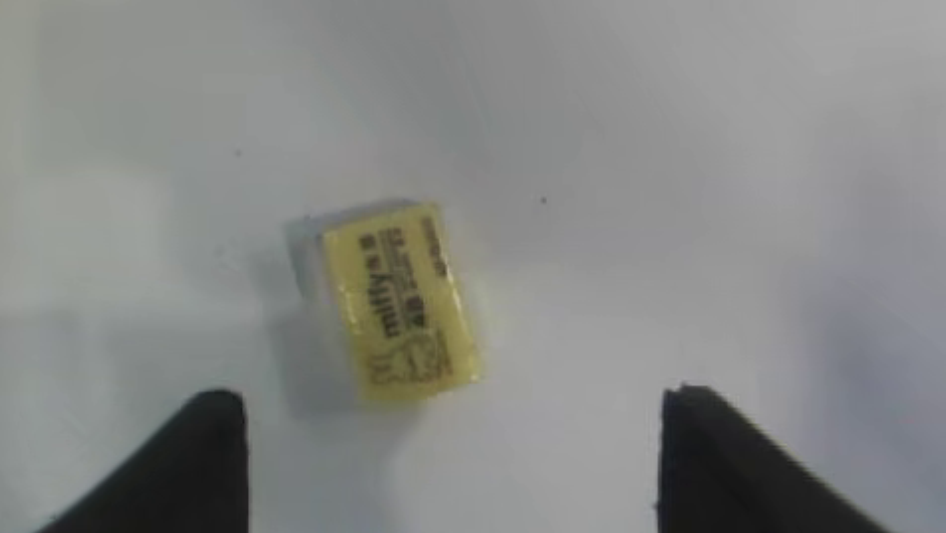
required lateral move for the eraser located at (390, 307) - Left
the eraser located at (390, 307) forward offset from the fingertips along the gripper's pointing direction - 2 in
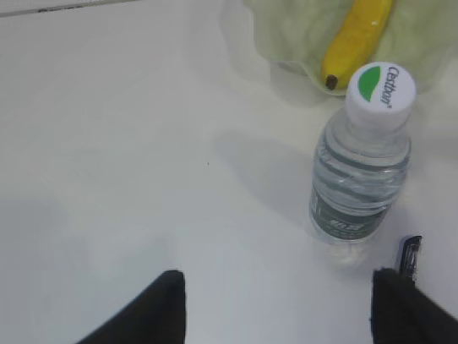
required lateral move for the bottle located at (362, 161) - Right
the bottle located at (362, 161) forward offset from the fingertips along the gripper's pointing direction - 5 in
